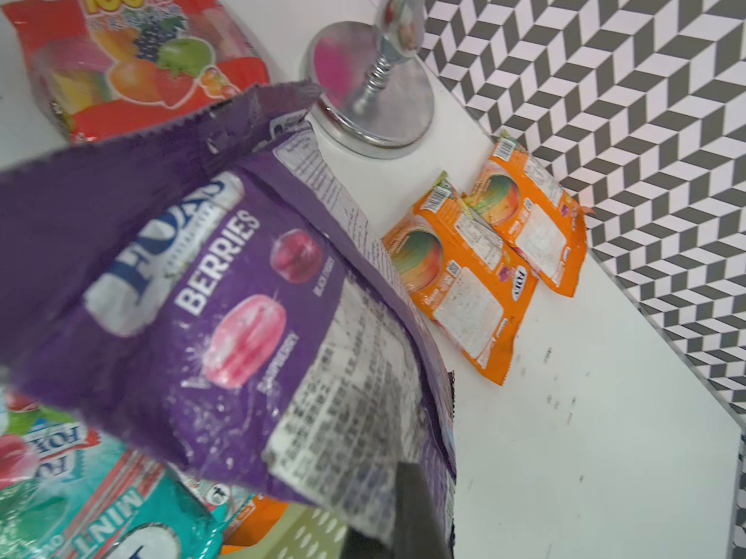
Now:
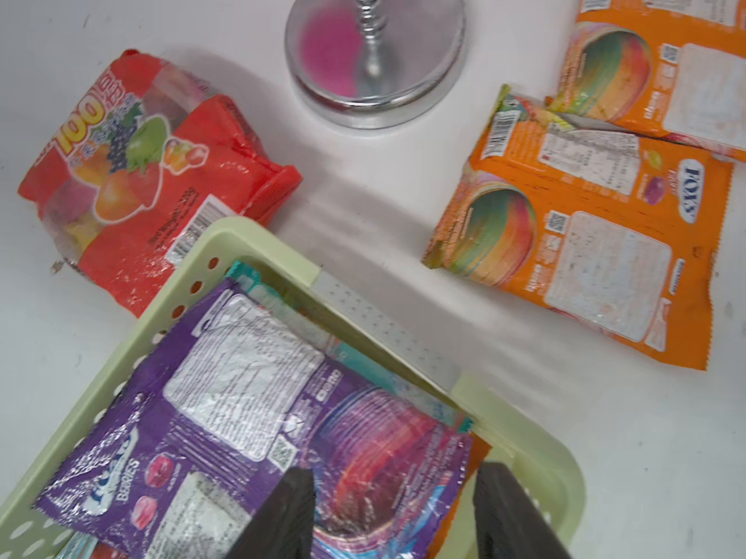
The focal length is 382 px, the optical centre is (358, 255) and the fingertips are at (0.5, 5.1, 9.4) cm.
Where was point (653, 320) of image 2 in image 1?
[484, 348]
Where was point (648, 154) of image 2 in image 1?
[505, 253]
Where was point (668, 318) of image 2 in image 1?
[491, 350]
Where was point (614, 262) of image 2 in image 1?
[476, 305]
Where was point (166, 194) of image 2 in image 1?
[191, 106]
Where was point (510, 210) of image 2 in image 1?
[430, 249]
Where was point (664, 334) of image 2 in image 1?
[487, 358]
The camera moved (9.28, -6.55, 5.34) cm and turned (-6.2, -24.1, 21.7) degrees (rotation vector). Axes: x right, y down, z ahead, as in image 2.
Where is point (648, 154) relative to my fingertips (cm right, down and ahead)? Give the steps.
Match in image 1: (505, 253)
Lens distortion: small
With the camera's turn undone = (505, 253) rotated by (6.2, 24.1, -21.7) degrees = (716, 95)
Parallax in x = 716 - 648 = 68 px
Pixels from centre = 716 - 358 = 358 px
Depth = (focal length · move right - pixels from centre · move ahead) / parallax = (382 · 9.28 - 358 · 5.34) / 68 = (3544.96 - 1911.72) / 68 = 1633.24 / 68 = 24.0 cm
Right of the camera ≈ 18.2 cm
Down from the camera ≈ -6.0 cm
From the fingertips = (right, down, depth) - fingertips = (18.2, -6.0, 24.0) - (0.5, 5.1, 9.4) = (17.7, -11.1, 14.6) cm
Would the fingertips close on that exact spot? no
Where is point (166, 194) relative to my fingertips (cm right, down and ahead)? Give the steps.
Match in image 1: (191, 106)
Lens distortion: small
With the camera's turn undone = (191, 106) rotated by (6.2, 24.1, -21.7) degrees = (309, 116)
Parallax in x = 309 - 166 = 143 px
Pixels from centre = 309 - 358 = -49 px
Depth = (focal length · move right - pixels from centre · move ahead) / parallax = (382 · 9.28 - (-49) · 5.34) / 143 = (3544.96 - (-261.66)) / 143 = 3806.62 / 143 = 26.6 cm
Right of the camera ≈ -13.5 cm
Down from the camera ≈ -4.0 cm
From the fingertips = (right, down, depth) - fingertips = (-13.5, -4.0, 26.6) - (0.5, 5.1, 9.4) = (-14.0, -9.1, 17.2) cm
Would the fingertips close on that exact spot? no
